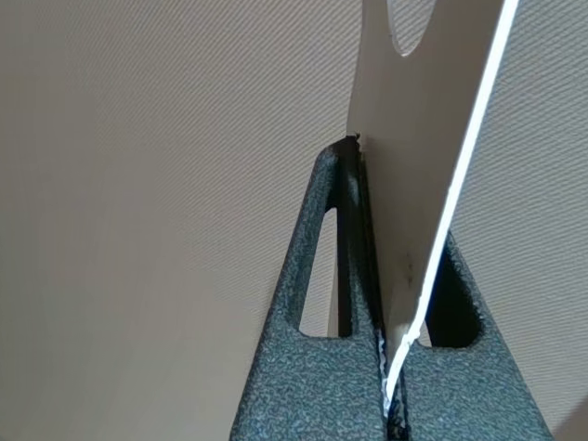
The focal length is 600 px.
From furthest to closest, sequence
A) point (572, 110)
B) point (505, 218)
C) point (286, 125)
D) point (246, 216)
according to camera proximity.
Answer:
1. point (246, 216)
2. point (286, 125)
3. point (505, 218)
4. point (572, 110)

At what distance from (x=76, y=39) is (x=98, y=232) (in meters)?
0.129

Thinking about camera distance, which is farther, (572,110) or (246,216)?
(246,216)

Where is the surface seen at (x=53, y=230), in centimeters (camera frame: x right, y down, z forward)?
(-15.2, 0.6, 38.4)

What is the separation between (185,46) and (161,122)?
0.045 meters

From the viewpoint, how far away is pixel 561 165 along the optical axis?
165 millimetres

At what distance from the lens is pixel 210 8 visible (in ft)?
0.663

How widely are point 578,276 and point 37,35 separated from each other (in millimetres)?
241

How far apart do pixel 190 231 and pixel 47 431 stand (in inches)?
22.28

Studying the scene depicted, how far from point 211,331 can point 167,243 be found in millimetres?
63

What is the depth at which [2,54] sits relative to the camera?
0.294m

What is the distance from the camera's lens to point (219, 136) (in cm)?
24.0

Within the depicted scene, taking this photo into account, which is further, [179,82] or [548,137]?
[179,82]

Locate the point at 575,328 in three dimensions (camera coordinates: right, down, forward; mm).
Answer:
(92, 35, 197)

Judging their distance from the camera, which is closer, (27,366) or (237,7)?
(237,7)

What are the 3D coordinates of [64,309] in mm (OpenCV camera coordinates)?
(-171, 66, 457)

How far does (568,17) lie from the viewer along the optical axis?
14.1 cm

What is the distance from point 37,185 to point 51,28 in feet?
0.411

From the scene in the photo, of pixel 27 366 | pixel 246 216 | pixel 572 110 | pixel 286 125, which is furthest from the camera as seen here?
pixel 27 366

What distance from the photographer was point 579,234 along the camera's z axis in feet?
0.575

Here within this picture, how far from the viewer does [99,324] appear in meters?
0.433

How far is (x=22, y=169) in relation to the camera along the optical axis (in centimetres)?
35.7

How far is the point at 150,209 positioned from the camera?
0.993 ft
